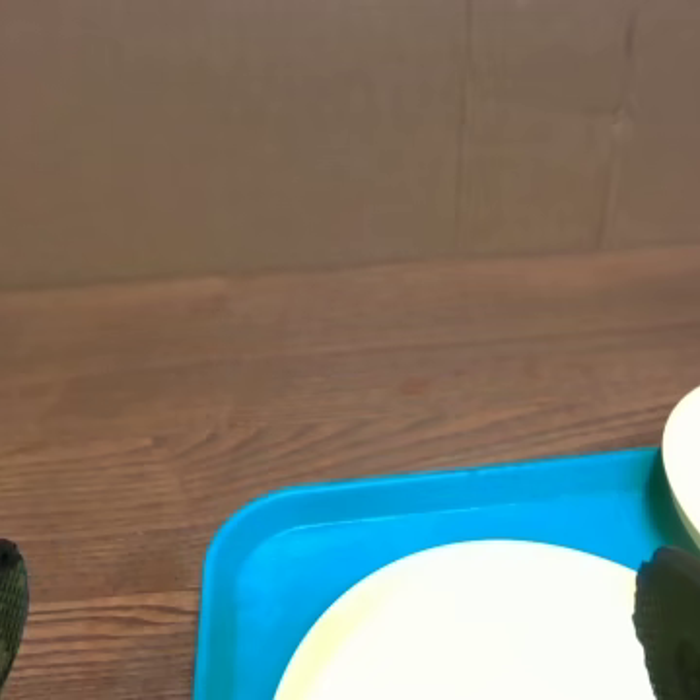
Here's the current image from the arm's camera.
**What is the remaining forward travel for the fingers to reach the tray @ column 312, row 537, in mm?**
174 mm or so.

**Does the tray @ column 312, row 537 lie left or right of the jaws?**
Left, I think.

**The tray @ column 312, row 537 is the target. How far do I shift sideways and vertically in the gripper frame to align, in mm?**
You'd move 10 mm left and 153 mm down.

